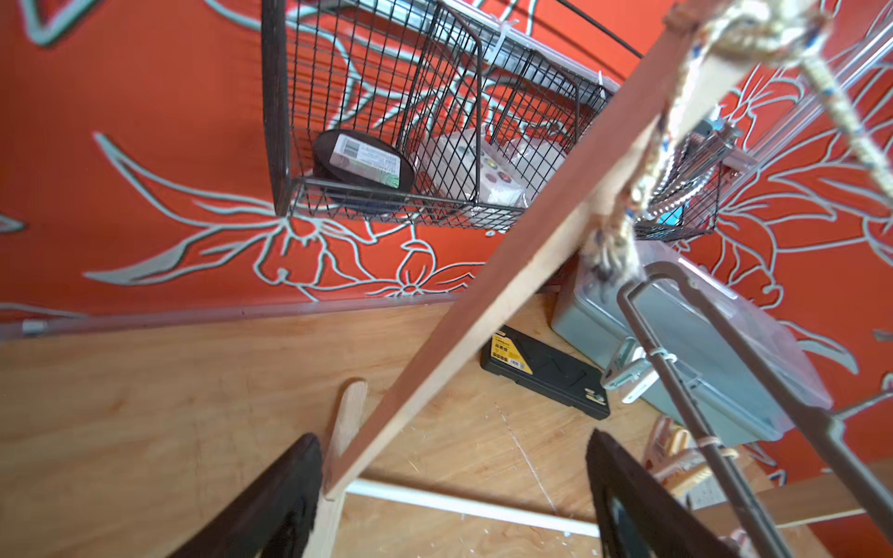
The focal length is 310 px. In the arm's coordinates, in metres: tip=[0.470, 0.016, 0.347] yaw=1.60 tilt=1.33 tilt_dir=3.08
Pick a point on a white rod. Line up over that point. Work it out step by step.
White rod: at (383, 491)
Where the gripper would land: below the image
Error right in the image ~ 0.039 m
Error up in the image ~ 0.072 m
Image right, in the arm's axes = (cos(yaw), sin(yaw)) = (cos(1.60), sin(1.60)) = (-0.029, 1.000)
Image up, in the arm's axes = (-sin(yaw), cos(yaw)) = (-1.000, -0.029)
Move = error right * image right + error up * image up = 0.039 * (-0.029, 1.000) + 0.072 * (-1.000, -0.029) = (-0.073, 0.037) m
Target = tip + move = (0.470, 0.016) + (-0.073, 0.037) = (0.397, 0.053) m
Length of the move = sqrt((-0.073)**2 + 0.037**2) = 0.082 m
Lined up before the move (within 0.02 m)? 0.082 >= 0.02, so no
